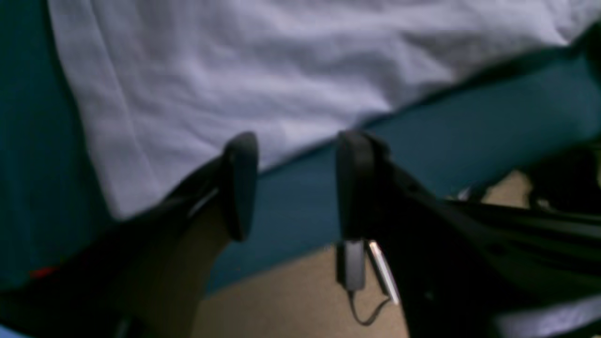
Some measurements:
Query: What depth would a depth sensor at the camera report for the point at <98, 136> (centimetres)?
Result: 15.7 cm
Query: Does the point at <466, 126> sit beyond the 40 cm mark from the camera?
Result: no
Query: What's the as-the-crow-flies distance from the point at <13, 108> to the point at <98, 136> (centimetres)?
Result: 5.7 cm
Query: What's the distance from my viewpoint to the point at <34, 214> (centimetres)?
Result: 15.6 cm
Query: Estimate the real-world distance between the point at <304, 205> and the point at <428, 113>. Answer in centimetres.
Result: 10.5 cm
